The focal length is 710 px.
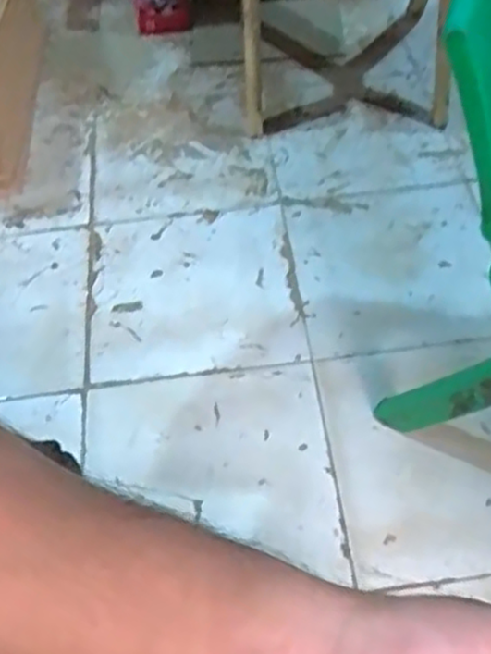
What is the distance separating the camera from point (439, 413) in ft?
2.58

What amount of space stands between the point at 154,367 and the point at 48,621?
0.73m

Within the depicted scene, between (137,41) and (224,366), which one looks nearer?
(224,366)

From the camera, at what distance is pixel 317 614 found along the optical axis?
228mm

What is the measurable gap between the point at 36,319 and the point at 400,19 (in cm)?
92.0

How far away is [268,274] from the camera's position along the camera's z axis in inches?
40.69

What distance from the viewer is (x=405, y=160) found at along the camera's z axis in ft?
3.88

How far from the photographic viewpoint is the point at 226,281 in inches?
41.08

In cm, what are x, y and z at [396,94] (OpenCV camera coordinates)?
(28.3, -43.6, 130.9)

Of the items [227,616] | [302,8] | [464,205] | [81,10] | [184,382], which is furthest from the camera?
[81,10]

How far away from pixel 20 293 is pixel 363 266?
505 mm

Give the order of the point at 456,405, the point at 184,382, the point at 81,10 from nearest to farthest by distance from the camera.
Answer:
1. the point at 456,405
2. the point at 184,382
3. the point at 81,10

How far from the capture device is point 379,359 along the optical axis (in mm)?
928

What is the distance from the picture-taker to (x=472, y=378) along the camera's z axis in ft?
2.33

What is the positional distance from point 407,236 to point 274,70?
0.45 m

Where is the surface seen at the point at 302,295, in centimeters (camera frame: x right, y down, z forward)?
(8.4, -4.6, 102.8)

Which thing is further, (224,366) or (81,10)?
(81,10)

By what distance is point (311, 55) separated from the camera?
133.6 centimetres

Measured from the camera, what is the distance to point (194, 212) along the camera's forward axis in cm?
112.8

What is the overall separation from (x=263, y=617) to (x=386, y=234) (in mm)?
887

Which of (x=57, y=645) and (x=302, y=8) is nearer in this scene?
(x=57, y=645)

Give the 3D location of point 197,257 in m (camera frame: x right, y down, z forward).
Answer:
(-0.073, -0.106, 1.078)

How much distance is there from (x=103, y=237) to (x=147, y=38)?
0.55 meters
